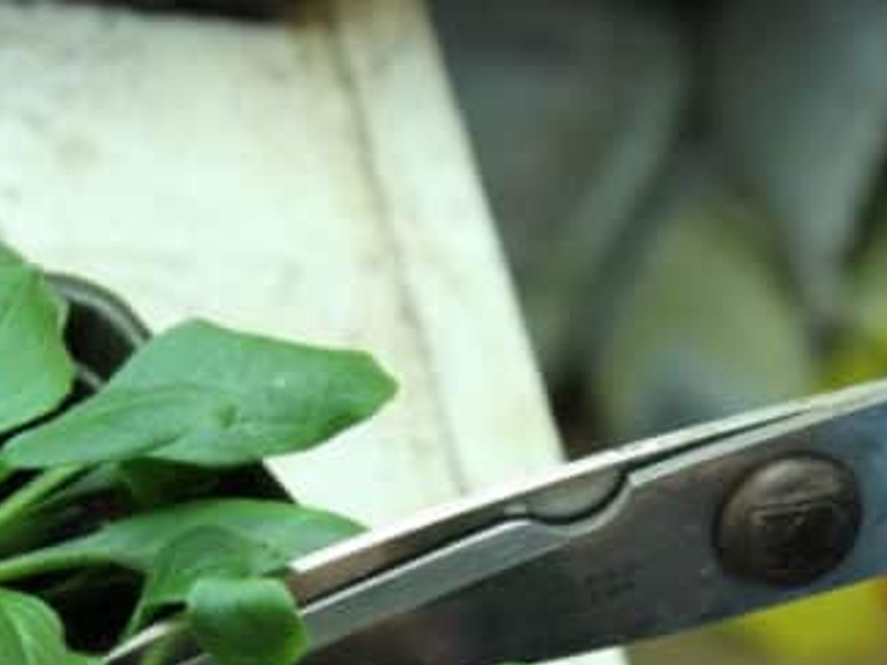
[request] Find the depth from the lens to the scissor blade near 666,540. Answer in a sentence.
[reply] In this image, the depth of the scissor blade near 666,540 is roughly 13.9 in.
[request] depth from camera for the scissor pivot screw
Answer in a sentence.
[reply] Judging by eye, the scissor pivot screw is 14.0 in from the camera.
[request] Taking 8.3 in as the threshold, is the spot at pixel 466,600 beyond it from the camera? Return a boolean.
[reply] true
